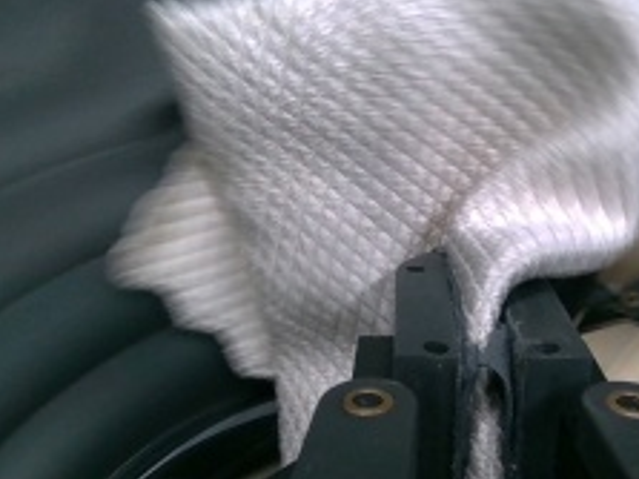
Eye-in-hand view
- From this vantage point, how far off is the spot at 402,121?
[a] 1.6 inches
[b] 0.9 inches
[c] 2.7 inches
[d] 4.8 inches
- d
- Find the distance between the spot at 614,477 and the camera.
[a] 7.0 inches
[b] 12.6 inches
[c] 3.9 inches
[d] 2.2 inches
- d
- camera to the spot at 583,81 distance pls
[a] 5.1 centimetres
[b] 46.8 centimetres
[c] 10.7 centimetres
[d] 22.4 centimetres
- c
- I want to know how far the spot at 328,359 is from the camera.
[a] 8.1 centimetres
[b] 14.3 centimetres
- b
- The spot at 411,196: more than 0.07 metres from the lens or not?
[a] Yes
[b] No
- a
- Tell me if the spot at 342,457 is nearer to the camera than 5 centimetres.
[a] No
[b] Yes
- a
